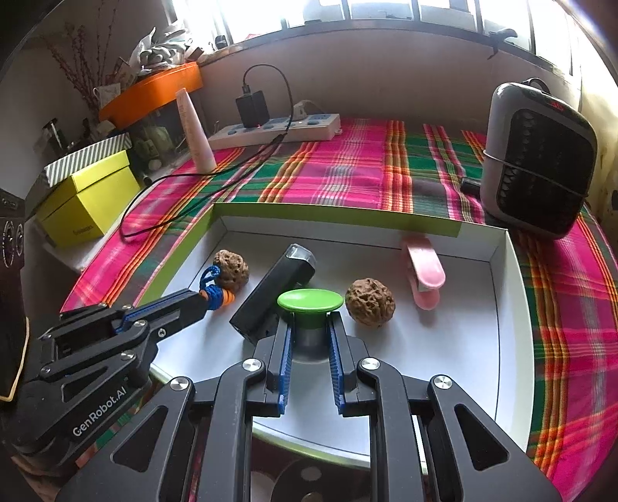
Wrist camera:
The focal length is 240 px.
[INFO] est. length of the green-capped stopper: 3.2 centimetres
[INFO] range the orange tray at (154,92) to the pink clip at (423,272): 54.1 centimetres
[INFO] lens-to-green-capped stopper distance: 11.4 centimetres
